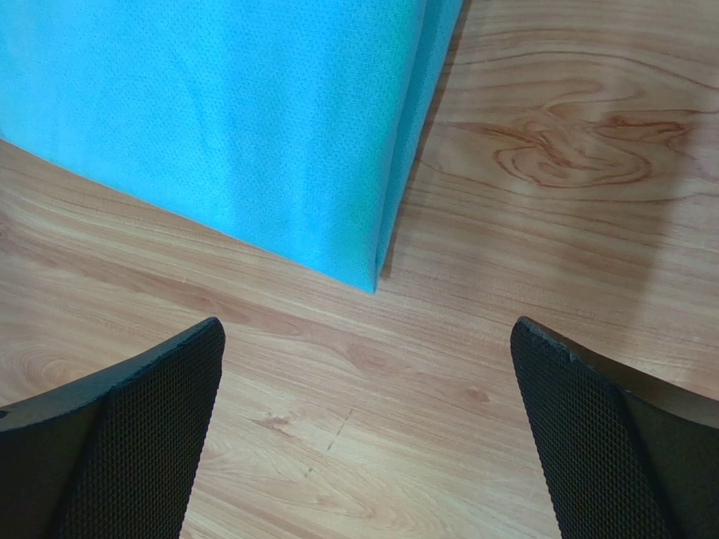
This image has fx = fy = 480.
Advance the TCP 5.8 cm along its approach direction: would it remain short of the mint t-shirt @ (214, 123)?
yep

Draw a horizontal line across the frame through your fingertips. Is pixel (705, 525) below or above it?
below

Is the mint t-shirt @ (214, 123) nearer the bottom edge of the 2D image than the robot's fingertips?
nope

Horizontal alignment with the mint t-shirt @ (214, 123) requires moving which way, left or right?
left

